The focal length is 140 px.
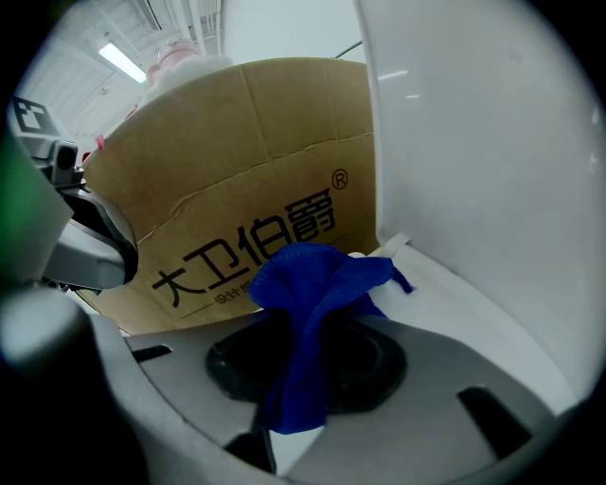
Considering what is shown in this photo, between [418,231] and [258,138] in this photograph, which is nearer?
[418,231]

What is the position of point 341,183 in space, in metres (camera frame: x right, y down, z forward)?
(0.062, -0.095, 0.234)

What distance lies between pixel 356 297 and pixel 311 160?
7.46 inches

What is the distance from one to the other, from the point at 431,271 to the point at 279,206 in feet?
0.661

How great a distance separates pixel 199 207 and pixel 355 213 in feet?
0.883

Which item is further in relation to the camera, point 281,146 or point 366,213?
point 366,213

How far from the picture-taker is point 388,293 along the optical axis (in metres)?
0.112

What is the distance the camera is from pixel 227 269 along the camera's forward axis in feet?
0.714

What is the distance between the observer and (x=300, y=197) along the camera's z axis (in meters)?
0.217

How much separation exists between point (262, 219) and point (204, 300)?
19.3 cm

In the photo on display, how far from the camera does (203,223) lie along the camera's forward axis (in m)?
0.171

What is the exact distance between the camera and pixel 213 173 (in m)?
0.151

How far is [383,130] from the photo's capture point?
9.6cm

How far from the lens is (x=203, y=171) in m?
0.144

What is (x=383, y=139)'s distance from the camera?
0.100 m

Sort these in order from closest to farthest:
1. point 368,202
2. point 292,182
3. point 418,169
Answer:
point 418,169 < point 292,182 < point 368,202

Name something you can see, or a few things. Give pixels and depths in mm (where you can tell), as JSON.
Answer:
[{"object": "large printed cardboard box", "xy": [246, 190], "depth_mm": 179}, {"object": "blue cloth", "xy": [313, 278]}, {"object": "raised lid", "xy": [472, 123]}, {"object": "white toilet seat", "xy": [465, 302]}]

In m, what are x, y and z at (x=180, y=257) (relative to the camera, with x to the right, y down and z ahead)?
(-0.190, 0.028, 0.175)
